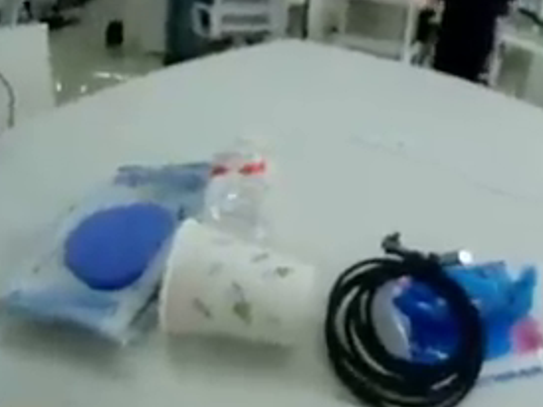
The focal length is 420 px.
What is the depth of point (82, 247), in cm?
29.4
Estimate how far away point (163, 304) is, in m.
0.223
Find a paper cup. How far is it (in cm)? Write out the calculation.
Location: (228, 286)
Edges: (165, 276), (313, 290)
Span in pixels = √((313 - 165)² + (290 - 276)²) = 149 px
Real span ≈ 8.1 cm
Distance = focal length · real span / span in pixels = 420 · 8.1 / 149 = 22.8 cm
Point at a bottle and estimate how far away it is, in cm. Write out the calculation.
Location: (238, 185)
Edges: (207, 187), (266, 192)
Span in pixels = √((266 - 207)² + (192 - 187)²) = 59 px
Real span ≈ 4.6 cm
Distance = focal length · real span / span in pixels = 420 · 4.6 / 59 = 32.7 cm
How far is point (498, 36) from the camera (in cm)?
218.2
